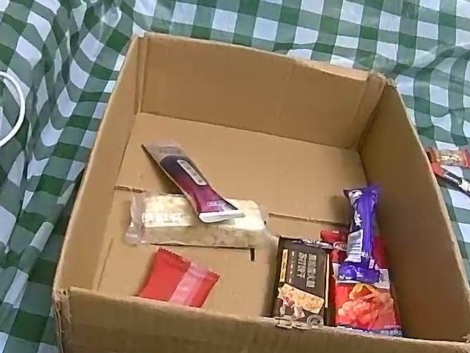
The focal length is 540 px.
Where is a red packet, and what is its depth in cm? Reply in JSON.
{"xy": [177, 276], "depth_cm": 41.6}
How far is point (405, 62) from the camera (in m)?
0.657
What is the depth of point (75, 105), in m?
0.627
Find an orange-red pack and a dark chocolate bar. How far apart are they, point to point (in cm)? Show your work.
Orange-red pack: at (365, 305), depth: about 41.2 cm
Dark chocolate bar: at (299, 282), depth: about 41.7 cm
Difference across the image: about 5.9 cm
Depth difference = 41.7 - 41.2 = 0.5 cm
Distance = sqrt(difference across the image^2 + depth difference^2) = sqrt(5.9^2 + 0.5^2) = 5.9 cm
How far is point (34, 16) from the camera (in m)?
0.522
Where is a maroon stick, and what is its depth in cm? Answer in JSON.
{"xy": [188, 180], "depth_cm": 46.0}
